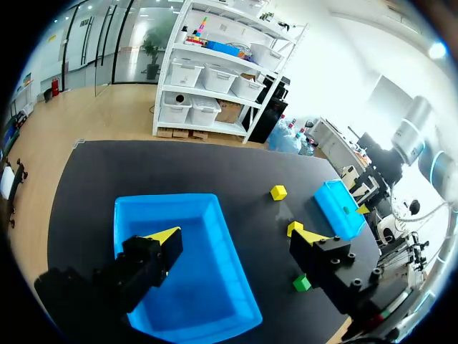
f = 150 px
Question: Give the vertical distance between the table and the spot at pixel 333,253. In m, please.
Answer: approx. 0.232 metres

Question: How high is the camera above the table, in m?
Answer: approx. 0.278 metres

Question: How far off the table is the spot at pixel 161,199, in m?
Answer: approx. 0.067 metres

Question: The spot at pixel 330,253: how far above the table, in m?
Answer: approx. 0.231 metres

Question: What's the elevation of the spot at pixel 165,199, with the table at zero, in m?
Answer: approx. 0.067 metres

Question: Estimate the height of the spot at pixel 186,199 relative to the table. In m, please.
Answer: approx. 0.067 metres

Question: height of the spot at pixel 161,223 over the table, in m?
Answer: approx. 0.000 metres

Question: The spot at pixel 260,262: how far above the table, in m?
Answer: approx. 0.000 metres

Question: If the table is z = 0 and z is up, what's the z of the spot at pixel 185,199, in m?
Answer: approx. 0.066 metres

